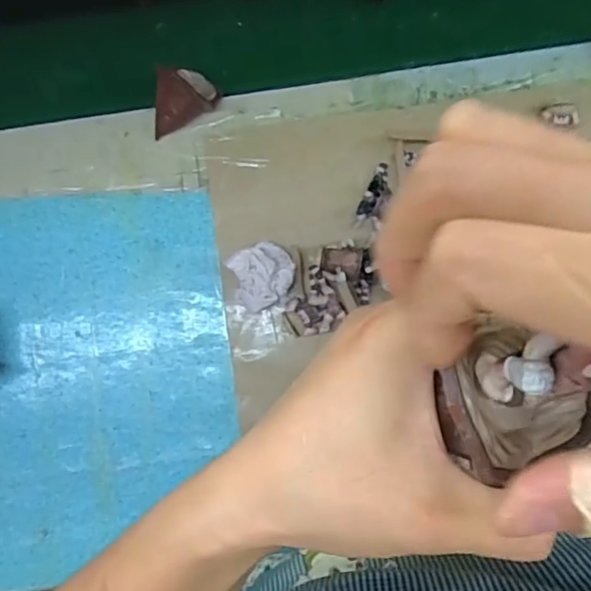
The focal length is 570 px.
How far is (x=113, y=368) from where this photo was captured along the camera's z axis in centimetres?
55.2

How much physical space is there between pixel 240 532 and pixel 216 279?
38.2cm

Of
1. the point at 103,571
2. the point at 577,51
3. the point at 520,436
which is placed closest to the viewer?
the point at 520,436

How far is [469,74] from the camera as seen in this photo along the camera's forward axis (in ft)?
1.814

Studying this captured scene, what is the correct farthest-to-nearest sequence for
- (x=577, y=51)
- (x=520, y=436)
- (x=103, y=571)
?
(x=577, y=51) > (x=103, y=571) > (x=520, y=436)

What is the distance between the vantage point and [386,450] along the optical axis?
17.5 centimetres

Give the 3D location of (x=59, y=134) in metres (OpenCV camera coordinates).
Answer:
(-0.229, -0.156, 0.558)

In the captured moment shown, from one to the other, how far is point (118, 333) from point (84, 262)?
7.5 centimetres

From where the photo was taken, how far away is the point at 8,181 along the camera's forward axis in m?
0.564

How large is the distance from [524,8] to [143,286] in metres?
0.459

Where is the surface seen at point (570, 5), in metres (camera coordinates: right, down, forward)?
(0.269, -0.283, 0.562)

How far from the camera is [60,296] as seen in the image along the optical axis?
55.4 centimetres

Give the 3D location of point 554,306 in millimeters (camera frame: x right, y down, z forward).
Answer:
(52, 2, 116)

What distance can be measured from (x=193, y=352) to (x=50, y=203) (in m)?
0.201

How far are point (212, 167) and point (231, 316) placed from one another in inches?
5.63

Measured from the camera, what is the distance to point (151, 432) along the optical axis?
0.547 metres

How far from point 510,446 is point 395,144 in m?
0.400

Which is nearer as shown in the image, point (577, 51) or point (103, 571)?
point (103, 571)

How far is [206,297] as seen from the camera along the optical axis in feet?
1.806

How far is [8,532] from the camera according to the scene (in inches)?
21.60

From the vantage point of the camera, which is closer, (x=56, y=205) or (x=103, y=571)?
(x=103, y=571)

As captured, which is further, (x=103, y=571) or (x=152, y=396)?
(x=152, y=396)

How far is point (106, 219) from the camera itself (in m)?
0.554
